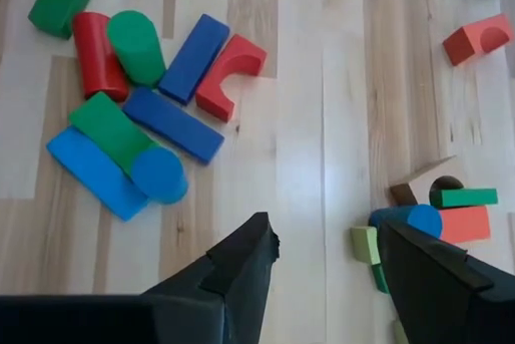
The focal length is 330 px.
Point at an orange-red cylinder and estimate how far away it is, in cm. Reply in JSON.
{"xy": [101, 68], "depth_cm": 23.2}
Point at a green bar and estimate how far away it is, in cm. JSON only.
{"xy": [98, 118], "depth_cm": 23.1}
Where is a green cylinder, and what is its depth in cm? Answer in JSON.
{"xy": [132, 33], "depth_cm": 20.8}
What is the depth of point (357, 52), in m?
0.32
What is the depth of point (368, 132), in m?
0.31
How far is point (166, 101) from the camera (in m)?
0.25
